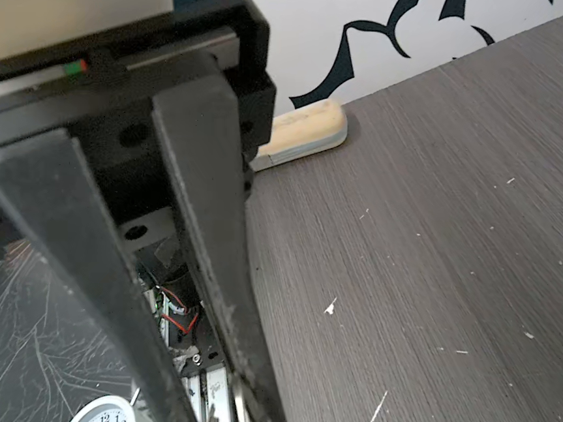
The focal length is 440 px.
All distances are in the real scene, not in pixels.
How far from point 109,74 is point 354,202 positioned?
1.554ft

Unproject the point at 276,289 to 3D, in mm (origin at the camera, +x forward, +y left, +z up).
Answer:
(507, 9, -84)

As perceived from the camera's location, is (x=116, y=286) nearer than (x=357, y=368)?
Yes

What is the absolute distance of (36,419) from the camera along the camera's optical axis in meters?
0.478

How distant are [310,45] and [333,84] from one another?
8.0 centimetres

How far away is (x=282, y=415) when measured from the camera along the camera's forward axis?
10.0cm

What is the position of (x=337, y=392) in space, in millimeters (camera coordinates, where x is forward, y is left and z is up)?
(416, -49, -157)

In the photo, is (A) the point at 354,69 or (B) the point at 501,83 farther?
(A) the point at 354,69

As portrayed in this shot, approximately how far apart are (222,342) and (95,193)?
0.136ft

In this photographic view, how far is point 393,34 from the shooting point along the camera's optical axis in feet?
2.361

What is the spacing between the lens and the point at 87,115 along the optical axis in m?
0.096

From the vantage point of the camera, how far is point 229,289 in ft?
0.316

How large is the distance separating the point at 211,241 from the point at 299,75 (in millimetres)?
674

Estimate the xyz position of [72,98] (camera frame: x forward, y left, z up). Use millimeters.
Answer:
(99, 50, 25)

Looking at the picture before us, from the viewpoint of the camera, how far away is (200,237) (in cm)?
9.7

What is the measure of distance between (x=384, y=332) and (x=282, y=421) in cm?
36.1

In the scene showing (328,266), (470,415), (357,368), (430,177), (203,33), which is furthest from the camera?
(430,177)

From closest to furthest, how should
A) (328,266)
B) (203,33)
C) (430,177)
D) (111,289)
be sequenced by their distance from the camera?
(111,289), (203,33), (328,266), (430,177)

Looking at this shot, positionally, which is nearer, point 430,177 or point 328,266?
point 328,266

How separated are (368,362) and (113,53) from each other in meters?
0.381

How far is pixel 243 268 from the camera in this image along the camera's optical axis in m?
0.098

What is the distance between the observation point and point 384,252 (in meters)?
0.499

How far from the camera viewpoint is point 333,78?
0.748m
